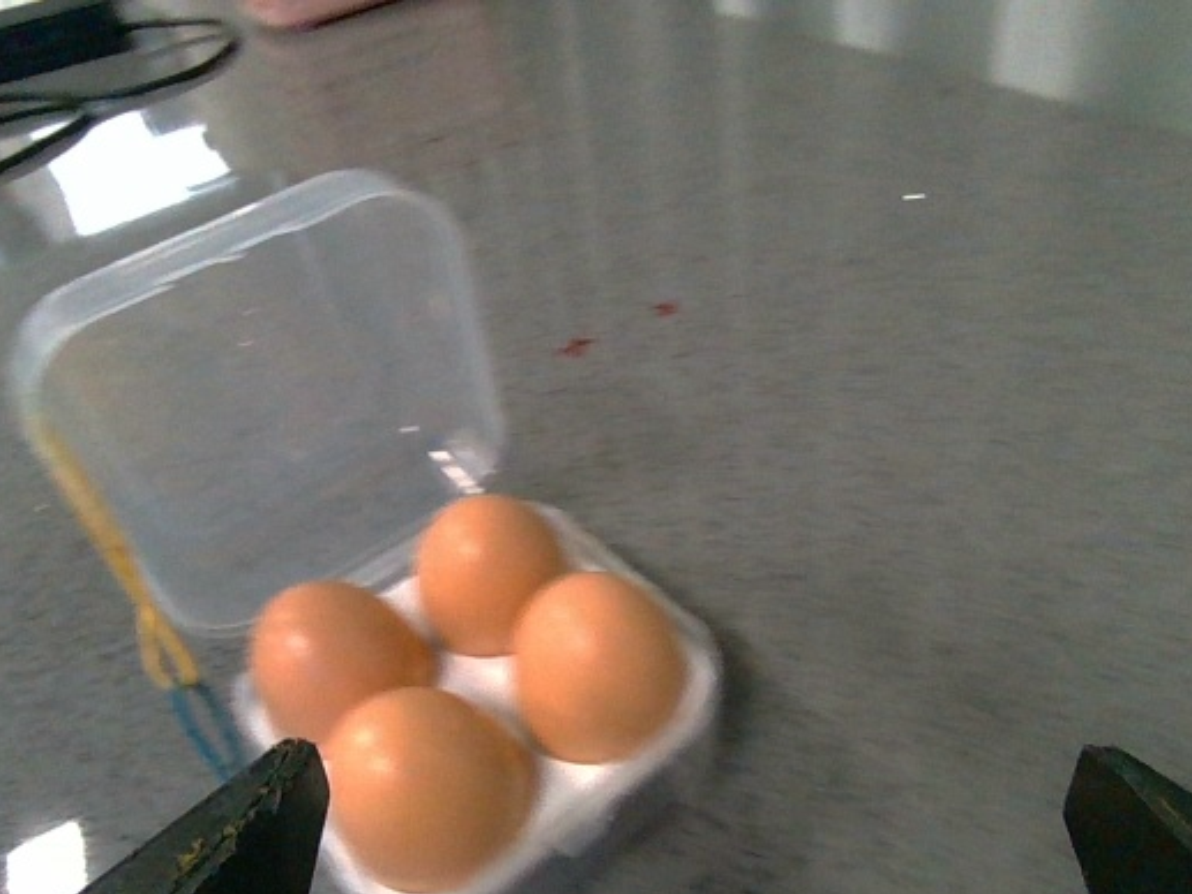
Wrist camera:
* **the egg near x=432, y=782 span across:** 43 mm.
